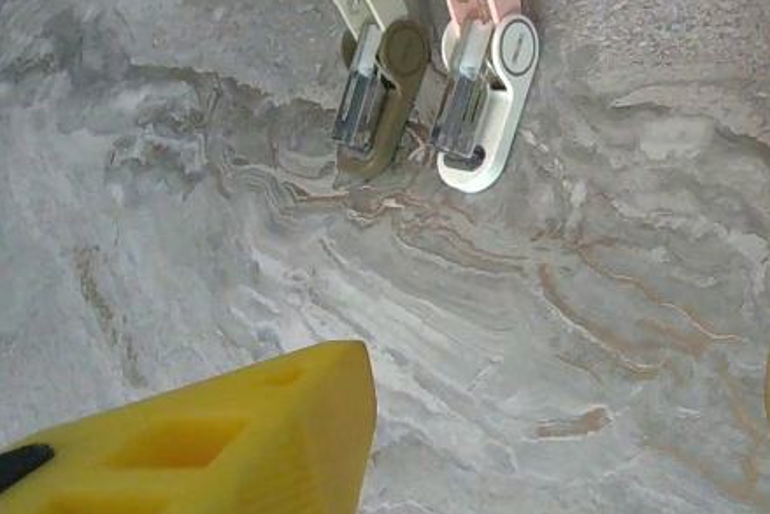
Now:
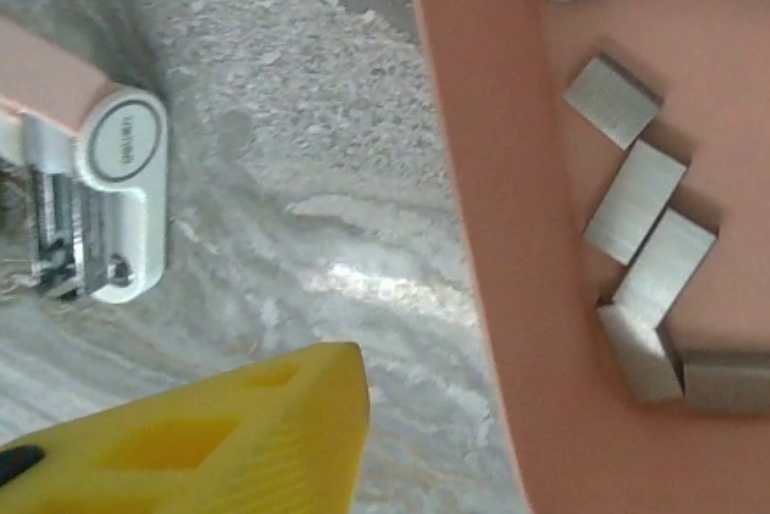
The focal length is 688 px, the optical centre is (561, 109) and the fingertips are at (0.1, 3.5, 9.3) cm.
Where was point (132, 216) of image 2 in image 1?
[500, 111]
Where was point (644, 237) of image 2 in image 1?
out of view
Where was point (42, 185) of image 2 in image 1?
[452, 86]
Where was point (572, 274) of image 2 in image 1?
out of view
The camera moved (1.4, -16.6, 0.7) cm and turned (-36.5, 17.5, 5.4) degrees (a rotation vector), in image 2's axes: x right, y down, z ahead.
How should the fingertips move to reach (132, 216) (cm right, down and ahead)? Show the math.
Same point in image 1: (500, 111)
Lens distortion: small
Corrected for the turn = (500, 111) rotated by (36.5, -17.5, -5.4) degrees = (195, -404)
Parallax in y = -404 - 216 = -620 px
Pixels from centre = -404 - 109 = -513 px
Depth = (focal length * move down - pixels from centre * move ahead) / parallax = (688 * (-16.6) - (-513) * 0.7) / (-620) = (-11420.8 - (-359.1)) / (-620) = -11061.7 / (-620) = 17.8 cm
Right of the camera ≈ -11.3 cm
Down from the camera ≈ 2.8 cm
Offset = (right, down, depth) - fingertips = (-11.3, 2.8, 17.8) - (0.1, 3.5, 9.3) = (-11.4, -0.7, 8.5) cm
Would the fingertips close on that exact spot? no
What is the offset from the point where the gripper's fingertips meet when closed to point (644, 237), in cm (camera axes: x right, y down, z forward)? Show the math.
Same point in image 1: out of view, so can't triangulate
Estimated depth ≈ 14.8 cm
Right of the camera = (x - centre x) * depth / focal length = (644 - 561) * 14.8 / 688 = 1.8 cm
Down from the camera = (y - centre y) * depth / focal length = (237 - 109) * 14.8 / 688 = 2.8 cm
Offset = (right, down, depth) - fingertips = (1.8, 2.8, 14.8) - (0.1, 3.5, 9.3) = (1.7, -0.7, 5.5) cm
Would the fingertips close on that exact spot? no
